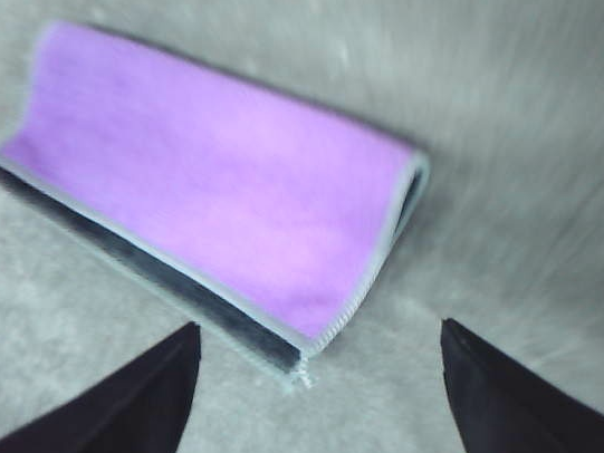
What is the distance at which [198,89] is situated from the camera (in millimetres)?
263

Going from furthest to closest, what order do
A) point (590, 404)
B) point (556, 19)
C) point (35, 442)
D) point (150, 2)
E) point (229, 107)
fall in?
1. point (150, 2)
2. point (229, 107)
3. point (556, 19)
4. point (590, 404)
5. point (35, 442)

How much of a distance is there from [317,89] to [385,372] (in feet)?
0.451

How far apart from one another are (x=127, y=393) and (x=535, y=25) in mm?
208

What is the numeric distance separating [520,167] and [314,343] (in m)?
0.111

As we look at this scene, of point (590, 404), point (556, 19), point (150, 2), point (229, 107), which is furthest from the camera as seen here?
point (150, 2)

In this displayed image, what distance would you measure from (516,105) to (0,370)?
0.326 meters

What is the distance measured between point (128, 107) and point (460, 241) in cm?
19.1

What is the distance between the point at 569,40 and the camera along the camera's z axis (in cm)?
20.2

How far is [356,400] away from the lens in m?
0.221

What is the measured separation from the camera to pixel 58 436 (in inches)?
3.03

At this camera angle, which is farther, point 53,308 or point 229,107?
point 53,308

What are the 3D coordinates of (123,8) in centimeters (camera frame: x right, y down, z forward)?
(-10.9, -13.3, 31.0)

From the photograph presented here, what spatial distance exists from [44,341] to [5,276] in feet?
0.181

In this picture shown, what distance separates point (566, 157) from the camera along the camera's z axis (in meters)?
0.197

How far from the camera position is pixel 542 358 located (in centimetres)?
19.2

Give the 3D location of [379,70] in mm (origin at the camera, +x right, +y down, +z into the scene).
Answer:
(36, -74, 236)

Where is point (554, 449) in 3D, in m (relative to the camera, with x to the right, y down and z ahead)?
(0.037, 0.033, 0.074)

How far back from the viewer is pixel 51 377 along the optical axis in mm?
299

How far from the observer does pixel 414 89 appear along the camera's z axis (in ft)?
0.746

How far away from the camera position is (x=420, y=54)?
22.8 centimetres

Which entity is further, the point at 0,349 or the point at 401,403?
the point at 0,349

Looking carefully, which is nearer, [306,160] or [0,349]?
[306,160]
